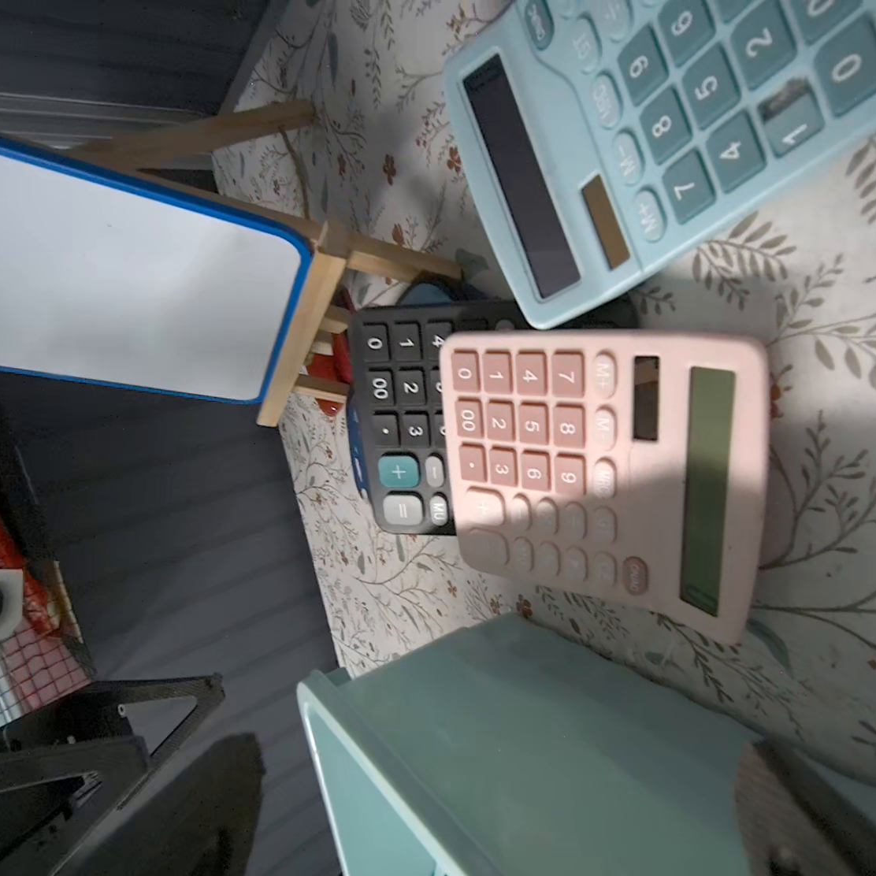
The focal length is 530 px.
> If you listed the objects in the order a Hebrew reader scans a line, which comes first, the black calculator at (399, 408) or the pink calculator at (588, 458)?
The pink calculator
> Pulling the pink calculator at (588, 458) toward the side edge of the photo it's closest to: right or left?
Right
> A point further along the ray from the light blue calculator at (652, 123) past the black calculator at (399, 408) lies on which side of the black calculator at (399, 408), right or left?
Left
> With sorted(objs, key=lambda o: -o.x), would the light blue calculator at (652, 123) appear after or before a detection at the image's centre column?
Before
